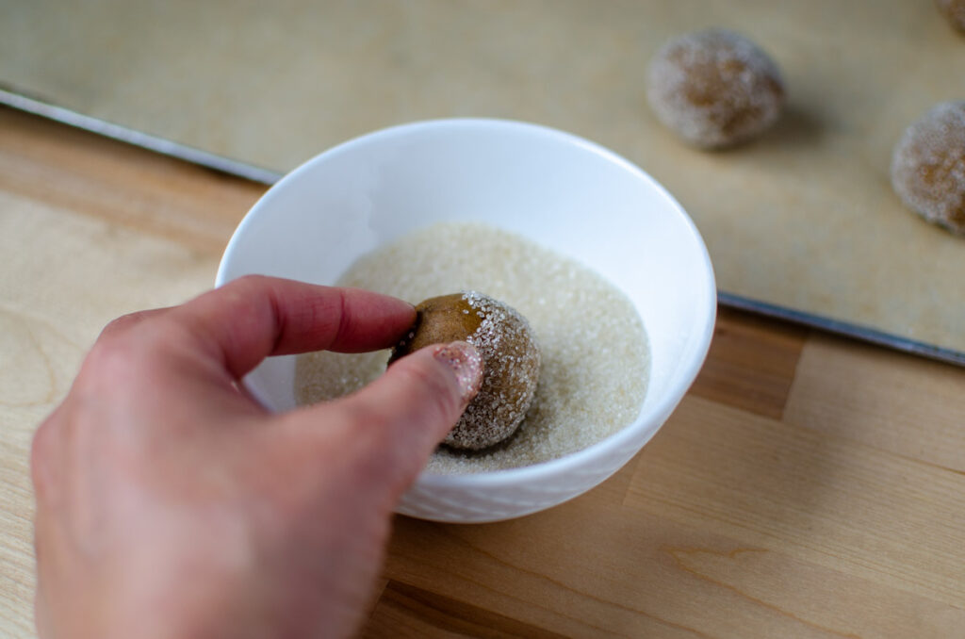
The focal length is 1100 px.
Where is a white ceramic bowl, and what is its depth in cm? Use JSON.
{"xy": [514, 201], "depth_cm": 28.8}
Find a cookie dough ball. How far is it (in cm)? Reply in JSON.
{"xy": [497, 361], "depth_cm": 23.2}
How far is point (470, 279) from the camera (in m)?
0.278
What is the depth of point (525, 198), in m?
0.288
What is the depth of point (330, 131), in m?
0.344
